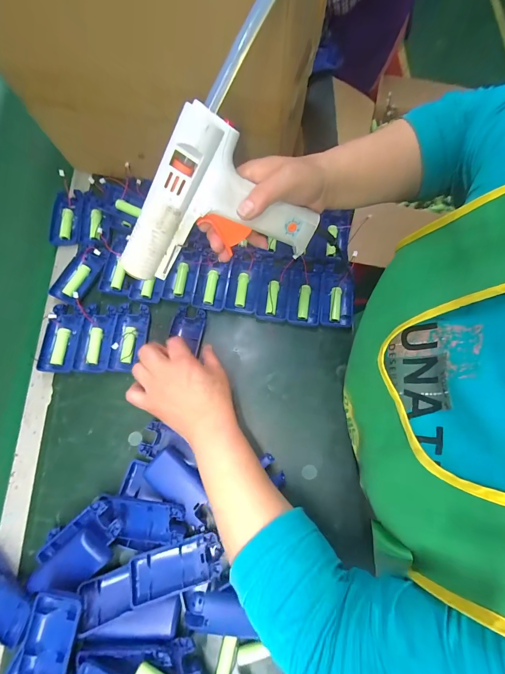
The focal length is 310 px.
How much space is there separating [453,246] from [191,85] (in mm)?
328

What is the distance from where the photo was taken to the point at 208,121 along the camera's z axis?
10.09 inches

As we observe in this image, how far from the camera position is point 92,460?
393 millimetres

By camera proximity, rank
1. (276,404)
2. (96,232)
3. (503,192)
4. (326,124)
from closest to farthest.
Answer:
(503,192) < (276,404) < (96,232) < (326,124)

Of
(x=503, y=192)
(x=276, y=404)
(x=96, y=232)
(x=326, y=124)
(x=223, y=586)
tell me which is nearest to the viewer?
(x=503, y=192)

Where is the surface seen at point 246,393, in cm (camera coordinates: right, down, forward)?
(-0.7, 7.6, 41.0)

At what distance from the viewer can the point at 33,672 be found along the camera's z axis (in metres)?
0.293

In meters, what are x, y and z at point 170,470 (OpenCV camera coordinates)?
(-0.096, 0.158, 0.361)

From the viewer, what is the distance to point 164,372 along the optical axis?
1.116 feet

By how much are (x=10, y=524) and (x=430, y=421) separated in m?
0.481

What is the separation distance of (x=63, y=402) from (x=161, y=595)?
0.257 metres

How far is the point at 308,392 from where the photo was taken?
1.329 feet

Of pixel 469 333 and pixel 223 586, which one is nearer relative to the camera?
pixel 469 333

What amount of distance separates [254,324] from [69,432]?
28.1 cm

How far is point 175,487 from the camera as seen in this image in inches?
13.97

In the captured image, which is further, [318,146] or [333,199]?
[318,146]

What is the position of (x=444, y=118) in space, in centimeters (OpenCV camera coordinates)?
(19.6, -22.0, 30.6)

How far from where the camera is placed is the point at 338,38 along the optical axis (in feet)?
2.068

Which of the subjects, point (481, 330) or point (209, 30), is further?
point (209, 30)

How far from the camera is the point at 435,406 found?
23.9cm

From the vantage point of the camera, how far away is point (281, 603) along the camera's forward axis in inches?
9.29

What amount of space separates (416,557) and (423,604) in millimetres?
40

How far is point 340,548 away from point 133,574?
230 millimetres
